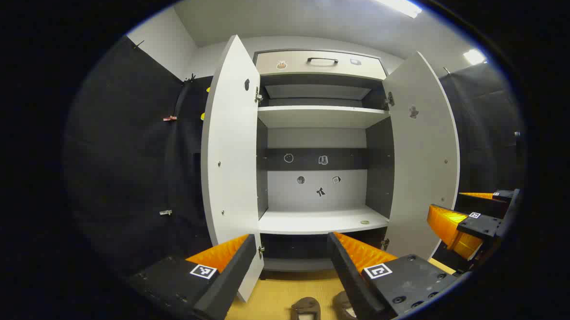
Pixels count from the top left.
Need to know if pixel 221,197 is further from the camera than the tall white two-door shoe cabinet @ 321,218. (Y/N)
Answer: N.
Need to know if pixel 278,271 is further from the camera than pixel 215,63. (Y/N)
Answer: N.
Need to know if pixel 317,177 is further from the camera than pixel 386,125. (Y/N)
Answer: Y.
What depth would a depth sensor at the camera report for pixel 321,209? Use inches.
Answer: 26.3
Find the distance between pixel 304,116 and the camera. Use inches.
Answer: 23.0
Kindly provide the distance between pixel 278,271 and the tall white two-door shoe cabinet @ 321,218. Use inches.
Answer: 14.4
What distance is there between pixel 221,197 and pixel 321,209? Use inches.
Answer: 20.9
